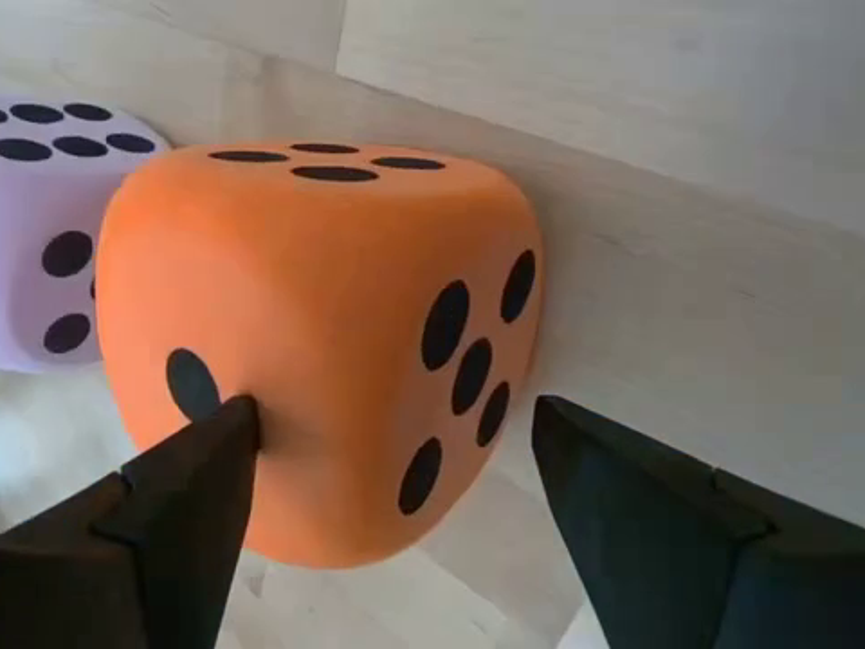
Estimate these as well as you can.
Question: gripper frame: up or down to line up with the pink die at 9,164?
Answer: It's up in the gripper's frame.

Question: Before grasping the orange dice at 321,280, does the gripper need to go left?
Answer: Yep.

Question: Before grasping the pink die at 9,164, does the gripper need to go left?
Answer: Yep.

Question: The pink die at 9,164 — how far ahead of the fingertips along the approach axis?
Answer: About 8.4 cm, forward only.

